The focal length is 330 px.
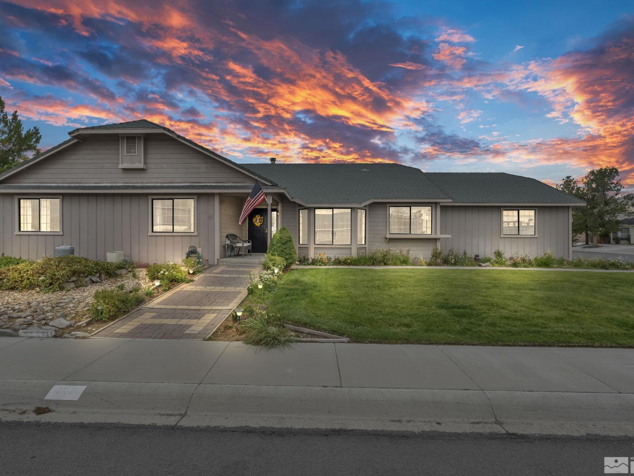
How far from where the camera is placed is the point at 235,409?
388cm

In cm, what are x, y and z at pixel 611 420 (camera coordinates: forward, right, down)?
(379, 332, 205)

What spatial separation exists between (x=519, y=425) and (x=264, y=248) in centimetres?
1577

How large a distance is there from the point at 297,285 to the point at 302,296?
1308mm

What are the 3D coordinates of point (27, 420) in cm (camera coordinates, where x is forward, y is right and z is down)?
(366, -317, 200)

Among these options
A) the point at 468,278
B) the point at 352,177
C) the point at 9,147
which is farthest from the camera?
the point at 9,147

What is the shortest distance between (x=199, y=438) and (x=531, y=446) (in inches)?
128

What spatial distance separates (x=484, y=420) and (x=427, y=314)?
372 cm

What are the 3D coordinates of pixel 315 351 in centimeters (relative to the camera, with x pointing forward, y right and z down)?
(547, -2, 185)

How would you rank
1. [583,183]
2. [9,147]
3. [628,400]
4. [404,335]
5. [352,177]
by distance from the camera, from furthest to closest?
[583,183]
[9,147]
[352,177]
[404,335]
[628,400]

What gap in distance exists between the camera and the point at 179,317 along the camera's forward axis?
24.2ft

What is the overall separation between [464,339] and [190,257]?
10.8m

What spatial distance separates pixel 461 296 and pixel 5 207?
18.1 meters

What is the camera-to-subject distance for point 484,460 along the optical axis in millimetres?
3043

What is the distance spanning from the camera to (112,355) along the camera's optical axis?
520 centimetres

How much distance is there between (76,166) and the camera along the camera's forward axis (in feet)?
47.0

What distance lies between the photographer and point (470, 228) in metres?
17.8

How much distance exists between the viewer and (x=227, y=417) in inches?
147

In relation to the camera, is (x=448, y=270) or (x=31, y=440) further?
(x=448, y=270)

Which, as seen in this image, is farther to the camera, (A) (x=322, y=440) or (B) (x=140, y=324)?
(B) (x=140, y=324)

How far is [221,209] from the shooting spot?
14277 mm

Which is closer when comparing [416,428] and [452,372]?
[416,428]

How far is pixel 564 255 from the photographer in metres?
17.6
